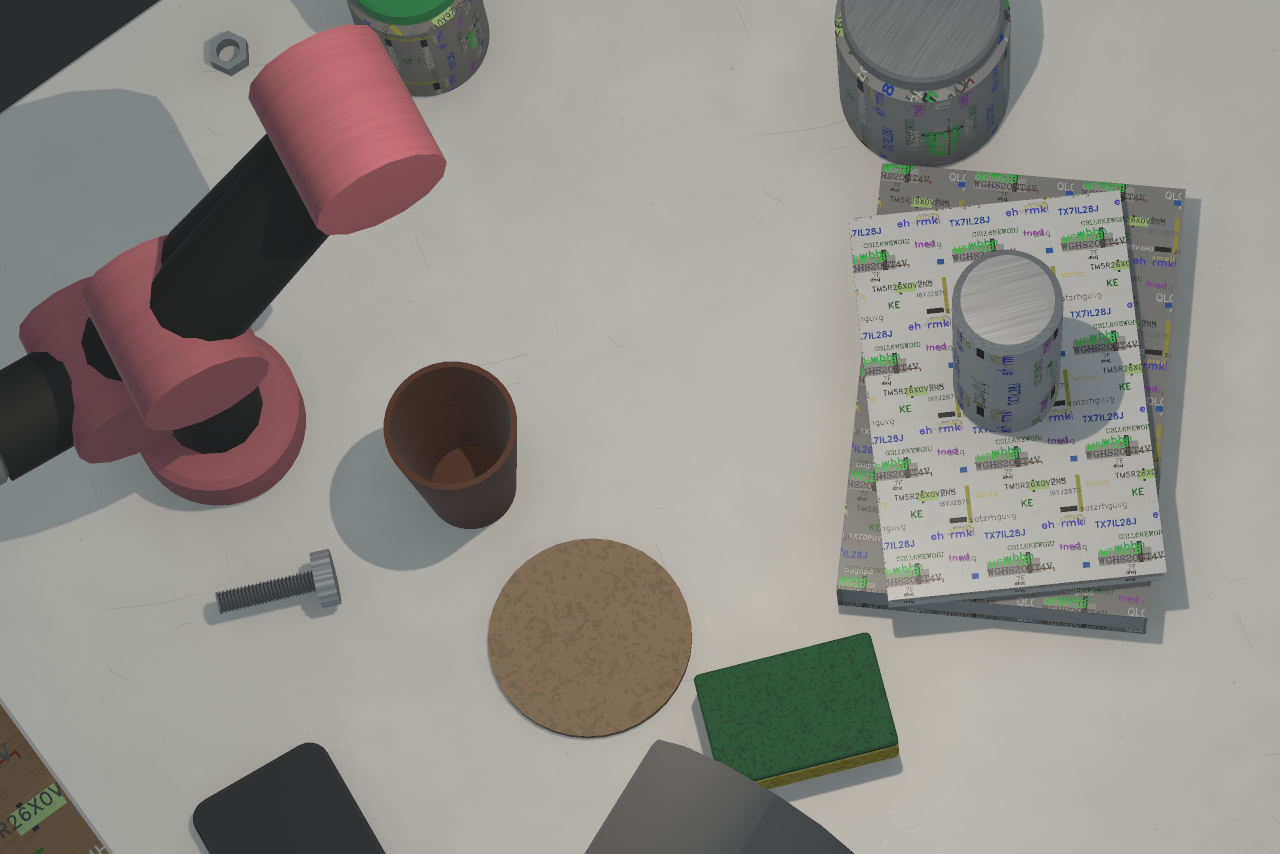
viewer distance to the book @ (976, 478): 8.0 ft.
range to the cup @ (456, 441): 8.2 ft.
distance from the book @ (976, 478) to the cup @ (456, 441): 0.9 ft.
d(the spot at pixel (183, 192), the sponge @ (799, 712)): 1.4 ft.
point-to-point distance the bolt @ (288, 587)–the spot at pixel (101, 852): 2.8 ft.
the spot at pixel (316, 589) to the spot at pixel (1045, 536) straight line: 1.2 ft.
